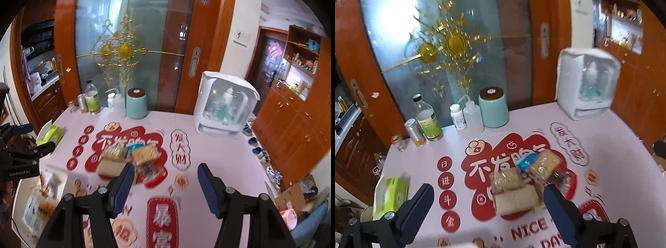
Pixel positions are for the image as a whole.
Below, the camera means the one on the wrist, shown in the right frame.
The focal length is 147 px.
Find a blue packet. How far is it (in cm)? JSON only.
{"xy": [526, 162], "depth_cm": 41.9}
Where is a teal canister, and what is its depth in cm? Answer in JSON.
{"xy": [493, 109], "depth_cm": 50.5}
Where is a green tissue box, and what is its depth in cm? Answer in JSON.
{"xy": [392, 194], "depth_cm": 34.4}
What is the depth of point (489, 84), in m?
0.573
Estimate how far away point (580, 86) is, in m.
0.416
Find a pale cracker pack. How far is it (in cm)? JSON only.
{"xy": [516, 199], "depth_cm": 34.4}
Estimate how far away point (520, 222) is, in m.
0.323
